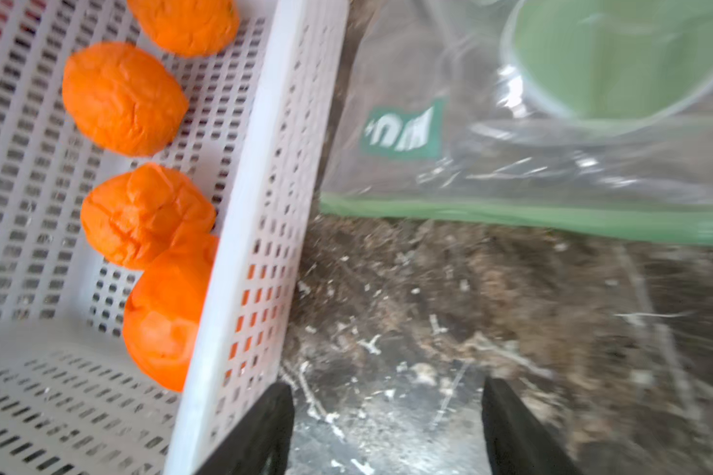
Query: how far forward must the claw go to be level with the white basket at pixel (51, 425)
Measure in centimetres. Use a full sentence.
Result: Moving straight along its axis, the tool tip reaches the level of the white basket at pixel (51, 425) after 4.0 cm.
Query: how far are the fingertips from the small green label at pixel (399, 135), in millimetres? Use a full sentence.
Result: The distance separating the small green label at pixel (399, 135) from the fingertips is 113 mm.
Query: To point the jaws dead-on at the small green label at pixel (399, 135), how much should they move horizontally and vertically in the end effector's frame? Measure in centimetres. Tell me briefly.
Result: Move the gripper 0.5 cm right and 4.7 cm up.
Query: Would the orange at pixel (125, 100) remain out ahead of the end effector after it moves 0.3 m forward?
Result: no
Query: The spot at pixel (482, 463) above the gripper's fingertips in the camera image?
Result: No.
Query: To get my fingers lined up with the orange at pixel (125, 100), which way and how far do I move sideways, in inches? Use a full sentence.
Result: Lining my fingers up with the orange at pixel (125, 100) takes a sideways move of 7.1 in left.
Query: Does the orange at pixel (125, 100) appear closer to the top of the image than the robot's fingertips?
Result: Yes.
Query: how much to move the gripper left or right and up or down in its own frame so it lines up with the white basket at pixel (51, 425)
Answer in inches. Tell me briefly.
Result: Go 6.8 in left and 3.1 in down.
